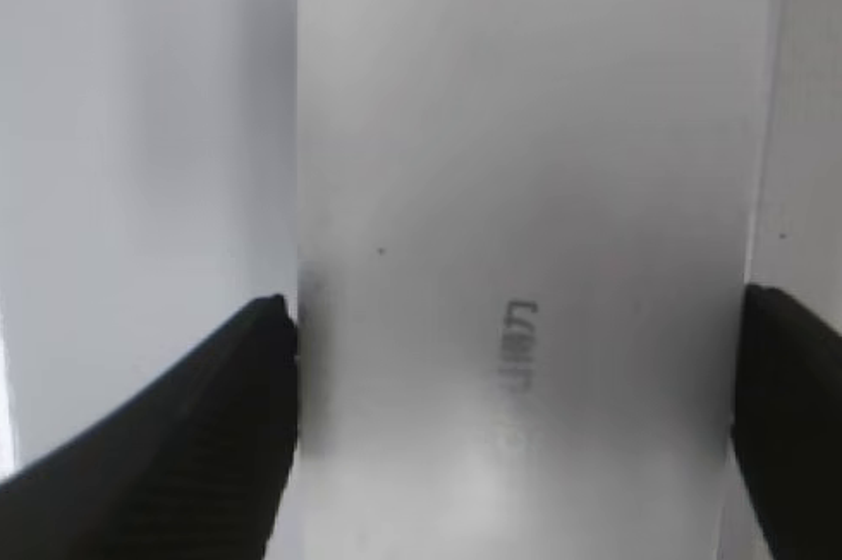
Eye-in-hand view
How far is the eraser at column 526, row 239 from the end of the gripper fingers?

0.02m

